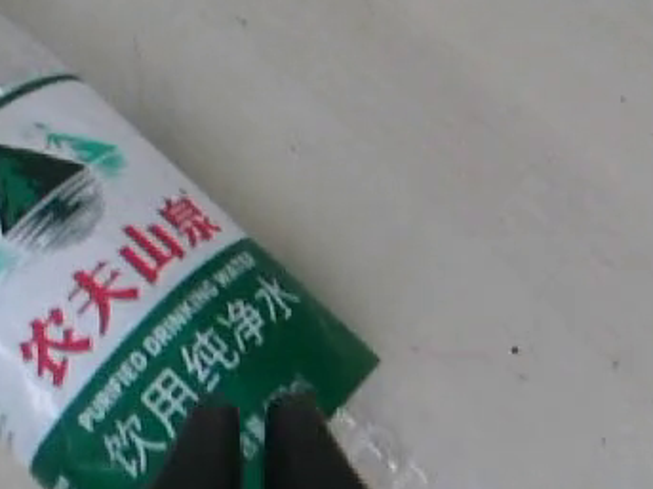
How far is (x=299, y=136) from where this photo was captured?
22.3 centimetres

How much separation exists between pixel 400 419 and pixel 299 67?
8.6 centimetres

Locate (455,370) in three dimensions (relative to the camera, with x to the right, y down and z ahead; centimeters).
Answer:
(2.9, 2.8, 21.7)

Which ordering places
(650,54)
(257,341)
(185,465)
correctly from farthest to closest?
(650,54)
(257,341)
(185,465)

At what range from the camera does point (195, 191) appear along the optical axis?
0.19 metres

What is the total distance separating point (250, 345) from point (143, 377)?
2.0cm

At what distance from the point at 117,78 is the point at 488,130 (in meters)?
0.09

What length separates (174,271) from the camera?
173 mm

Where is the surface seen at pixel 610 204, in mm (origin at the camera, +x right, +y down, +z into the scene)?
(62, -9, 212)

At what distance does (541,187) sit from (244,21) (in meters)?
0.08

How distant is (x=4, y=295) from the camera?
17.5 centimetres

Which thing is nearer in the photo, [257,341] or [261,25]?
[257,341]

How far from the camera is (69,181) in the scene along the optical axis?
17.7 centimetres

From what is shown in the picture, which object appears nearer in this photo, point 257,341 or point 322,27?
point 257,341

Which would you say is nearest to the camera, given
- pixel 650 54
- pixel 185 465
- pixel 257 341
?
pixel 185 465

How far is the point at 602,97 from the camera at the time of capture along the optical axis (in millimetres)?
212

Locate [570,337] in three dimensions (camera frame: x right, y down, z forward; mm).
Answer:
(53, 20, 213)

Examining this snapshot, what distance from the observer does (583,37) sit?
21.3cm

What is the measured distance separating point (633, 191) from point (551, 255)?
2.2cm

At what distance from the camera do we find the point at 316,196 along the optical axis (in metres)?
0.22

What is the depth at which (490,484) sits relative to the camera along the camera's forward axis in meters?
0.22

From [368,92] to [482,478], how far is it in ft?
0.30

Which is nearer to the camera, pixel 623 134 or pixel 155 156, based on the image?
pixel 155 156
